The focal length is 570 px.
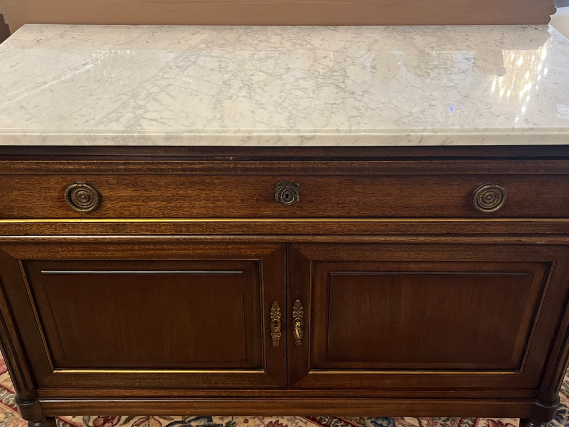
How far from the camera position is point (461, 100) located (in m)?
0.91

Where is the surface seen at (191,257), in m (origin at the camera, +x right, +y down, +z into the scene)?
(-0.16, 0.08, 0.98)

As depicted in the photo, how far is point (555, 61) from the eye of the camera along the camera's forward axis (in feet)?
3.43

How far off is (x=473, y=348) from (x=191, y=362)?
556 mm

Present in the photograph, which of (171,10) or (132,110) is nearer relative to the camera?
(132,110)

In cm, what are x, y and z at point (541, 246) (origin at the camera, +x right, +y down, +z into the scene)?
(44, 6, 96)

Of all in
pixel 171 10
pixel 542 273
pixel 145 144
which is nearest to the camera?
pixel 145 144

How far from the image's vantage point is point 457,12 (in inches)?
46.1

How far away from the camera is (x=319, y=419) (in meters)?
1.41

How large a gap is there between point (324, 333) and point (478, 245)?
1.08ft

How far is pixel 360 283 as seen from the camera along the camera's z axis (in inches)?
40.2

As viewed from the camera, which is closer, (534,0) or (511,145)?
(511,145)

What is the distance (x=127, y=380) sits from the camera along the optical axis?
1.15 meters

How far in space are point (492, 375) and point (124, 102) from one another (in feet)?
2.84

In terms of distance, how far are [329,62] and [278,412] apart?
2.35 ft

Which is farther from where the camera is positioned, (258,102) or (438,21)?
(438,21)

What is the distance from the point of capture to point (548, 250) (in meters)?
0.96

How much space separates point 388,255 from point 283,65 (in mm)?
389

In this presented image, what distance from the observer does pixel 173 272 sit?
39.6 inches

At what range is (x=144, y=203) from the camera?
0.92 metres

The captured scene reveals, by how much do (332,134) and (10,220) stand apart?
545 mm

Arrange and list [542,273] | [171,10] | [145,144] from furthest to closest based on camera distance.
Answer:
[171,10] > [542,273] > [145,144]

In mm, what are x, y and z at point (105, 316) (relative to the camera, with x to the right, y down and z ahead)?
(-336, 194, 1066)
